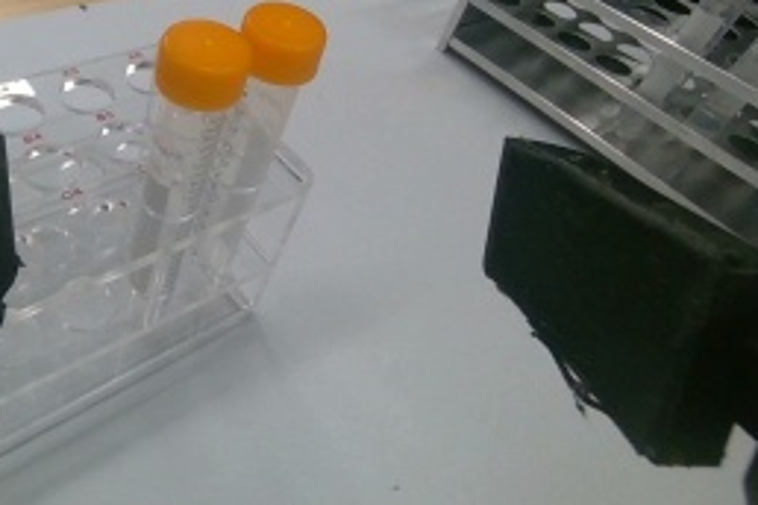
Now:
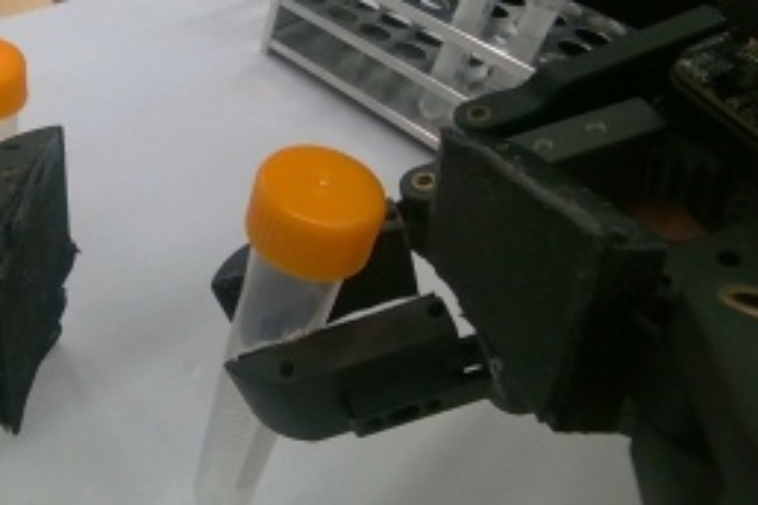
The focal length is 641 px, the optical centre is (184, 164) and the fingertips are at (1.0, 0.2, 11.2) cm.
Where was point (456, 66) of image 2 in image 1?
[669, 85]
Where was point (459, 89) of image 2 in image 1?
[668, 110]
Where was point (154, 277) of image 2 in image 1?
[344, 257]
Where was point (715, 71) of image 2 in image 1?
out of view
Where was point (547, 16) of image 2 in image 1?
out of view
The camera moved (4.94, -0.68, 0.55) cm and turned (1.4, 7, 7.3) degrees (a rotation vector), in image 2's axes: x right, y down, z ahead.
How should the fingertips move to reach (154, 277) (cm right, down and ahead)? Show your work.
Match in image 1: (344, 257)
Lens distortion: small
Corrected for the turn = (344, 257) rotated by (-1.4, -7, -7.3) degrees = (275, 255)
Shift in x = 275 − 154 = 121 px
Pixels from centre = 275 − 184 = 91 px
Depth = (focal length × move right − pixels from centre × move ahead) ÷ shift = (641 × 4.94 − 91 × 0.55) ÷ 121 = (3166.54 − 50.05) ÷ 121 = 3116.49 ÷ 121 = 25.8 cm
Right of the camera = (x − centre x) × depth ÷ focal length = (154 − 184) × 25.8 ÷ 641 = -1.2 cm
Down from the camera = (y − centre y) × depth ÷ focal length = (277 − 164) × 25.8 ÷ 641 = 4.5 cm
Offset = (right, down, depth) − fingertips = (-1.2, 4.5, 25.8) − (1.0, 0.2, 11.2) = (-2.2, 4.3, 14.6) cm
Between the fingers? no
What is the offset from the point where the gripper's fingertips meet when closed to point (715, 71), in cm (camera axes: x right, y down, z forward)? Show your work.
Match in image 1: out of view, so can't triangulate
Estimated depth ≈ 11.8 cm
Right of the camera = (x − centre x) × depth ÷ focal length = (715 − 184) × 11.8 ÷ 641 = 9.8 cm
Down from the camera = (y − centre y) × depth ÷ focal length = (71 − 164) × 11.8 ÷ 641 = -1.7 cm
Offset = (right, down, depth) − fingertips = (9.8, -1.7, 11.8) − (1.0, 0.2, 11.2) = (8.8, -1.9, 0.6) cm
Between the fingers? no
